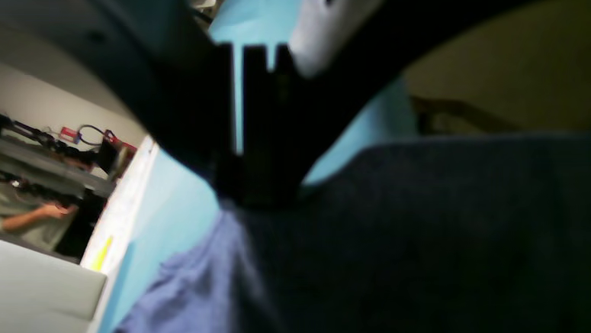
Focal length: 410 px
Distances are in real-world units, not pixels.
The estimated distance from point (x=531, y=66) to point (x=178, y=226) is 0.99 m.
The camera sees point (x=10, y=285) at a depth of 0.72 m.
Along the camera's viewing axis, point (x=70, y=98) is 3.65 m out.
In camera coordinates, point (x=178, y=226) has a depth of 0.50 m.
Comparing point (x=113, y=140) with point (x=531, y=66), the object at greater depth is point (x=113, y=140).
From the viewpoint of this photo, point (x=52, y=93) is 3.56 m away.
